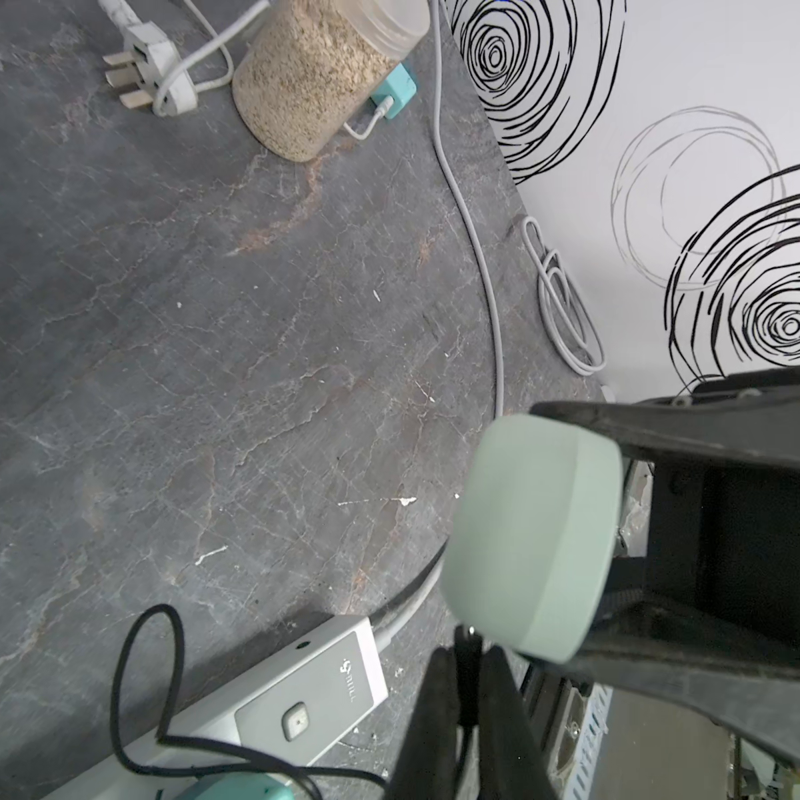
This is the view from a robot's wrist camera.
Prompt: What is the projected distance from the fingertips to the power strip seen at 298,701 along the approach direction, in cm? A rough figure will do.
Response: The remaining forward travel before the fingers are even with the power strip seen at 298,701 is 7 centimetres.

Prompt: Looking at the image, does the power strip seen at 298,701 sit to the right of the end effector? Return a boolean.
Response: False

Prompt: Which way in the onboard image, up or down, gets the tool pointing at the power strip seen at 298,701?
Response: For pointing at the power strip seen at 298,701, the required shift in the wrist image is down.

